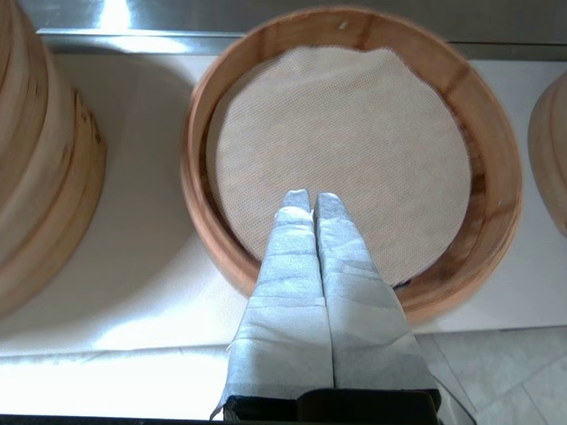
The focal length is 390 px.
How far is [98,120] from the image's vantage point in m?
0.368

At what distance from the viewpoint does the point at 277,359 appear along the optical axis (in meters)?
0.073

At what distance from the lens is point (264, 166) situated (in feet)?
1.070

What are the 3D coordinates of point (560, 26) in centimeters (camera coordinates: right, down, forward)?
(33.7, -22.7, 47.0)

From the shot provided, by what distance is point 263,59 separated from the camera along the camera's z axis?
13.99 inches

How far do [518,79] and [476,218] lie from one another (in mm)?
215

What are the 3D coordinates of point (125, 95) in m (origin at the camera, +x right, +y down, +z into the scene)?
(-0.158, -0.117, 0.381)

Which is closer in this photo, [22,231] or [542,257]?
[22,231]

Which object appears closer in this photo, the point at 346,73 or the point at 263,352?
the point at 263,352

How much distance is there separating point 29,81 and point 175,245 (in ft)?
0.529

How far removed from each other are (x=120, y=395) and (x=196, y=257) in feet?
0.424

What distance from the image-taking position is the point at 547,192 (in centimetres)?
37.0

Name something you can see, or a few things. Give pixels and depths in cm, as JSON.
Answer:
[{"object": "low steamer", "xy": [497, 177], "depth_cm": 32.4}]

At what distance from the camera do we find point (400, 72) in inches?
14.38

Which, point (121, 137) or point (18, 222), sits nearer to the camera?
point (18, 222)

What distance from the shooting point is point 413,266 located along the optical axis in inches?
12.20

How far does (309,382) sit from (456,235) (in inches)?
11.40

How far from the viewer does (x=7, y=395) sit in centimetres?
30.6
